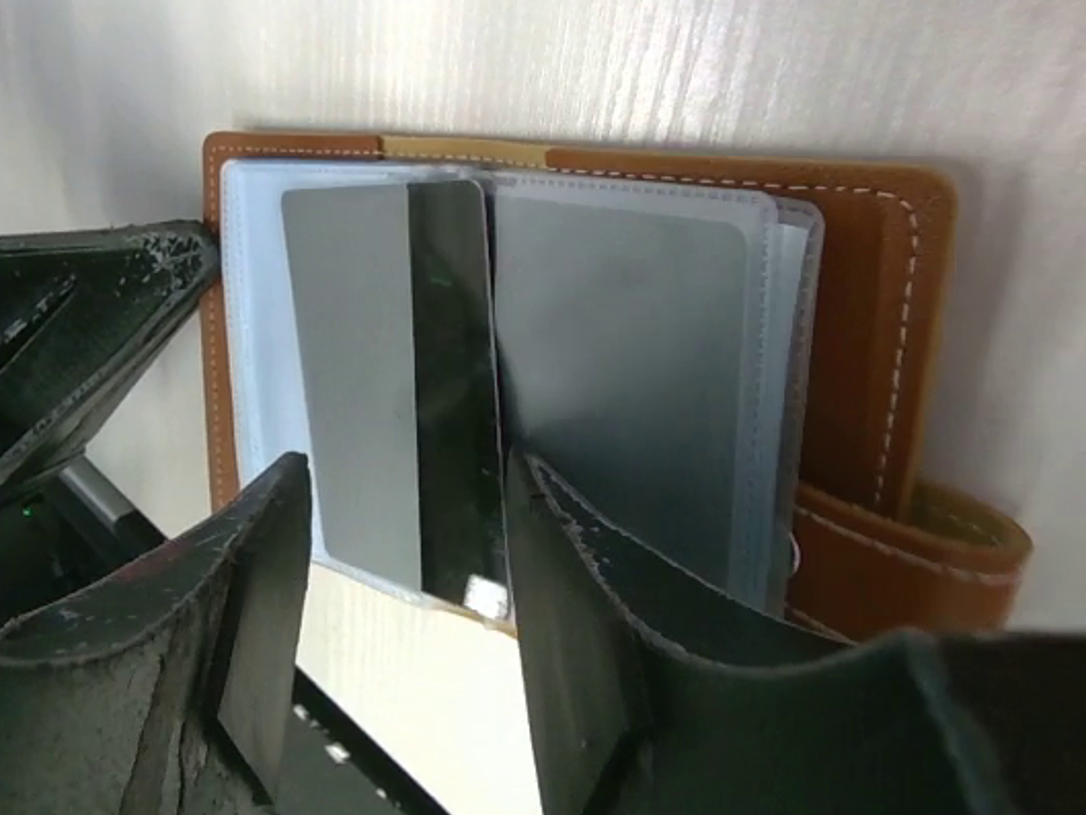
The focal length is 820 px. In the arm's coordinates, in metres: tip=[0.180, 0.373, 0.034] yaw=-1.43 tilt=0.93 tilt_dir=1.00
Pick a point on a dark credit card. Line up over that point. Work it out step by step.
Dark credit card: at (452, 376)
Spot straight below the gripper: (456, 439)
Error right in the image ≈ -0.001 m
Error up in the image ≈ 0.012 m
Image right, in the arm's axes = (cos(yaw), sin(yaw)) = (cos(-1.43), sin(-1.43)) = (0.140, -0.990)
Image up, in the arm's axes = (-sin(yaw), cos(yaw)) = (0.990, 0.140)
Move = error right × image right + error up × image up = -0.001 × (0.140, -0.990) + 0.012 × (0.990, 0.140) = (0.012, 0.003) m
Target = tip + move = (0.180, 0.373) + (0.012, 0.003) = (0.192, 0.376) m
Distance to move = √(0.012² + 0.003²) = 0.012 m
Already lined up (within 0.02 m)? 0.012 < 0.02, so yes
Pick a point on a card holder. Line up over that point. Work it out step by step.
Card holder: at (863, 315)
Spot straight below the gripper: (456, 439)
Error right in the image ≈ 0.064 m
Error up in the image ≈ 0.036 m
Image right, in the arm's axes = (cos(yaw), sin(yaw)) = (cos(-1.43), sin(-1.43)) = (0.140, -0.990)
Image up, in the arm's axes = (-sin(yaw), cos(yaw)) = (0.990, 0.140)
Move = error right × image right + error up × image up = 0.064 × (0.140, -0.990) + 0.036 × (0.990, 0.140) = (0.045, -0.058) m
Target = tip + move = (0.180, 0.373) + (0.045, -0.058) = (0.225, 0.315) m
Distance to move = √(0.045² + (-0.058)²) = 0.073 m
Already lined up (within 0.02 m)? 0.073 ≥ 0.02, so no
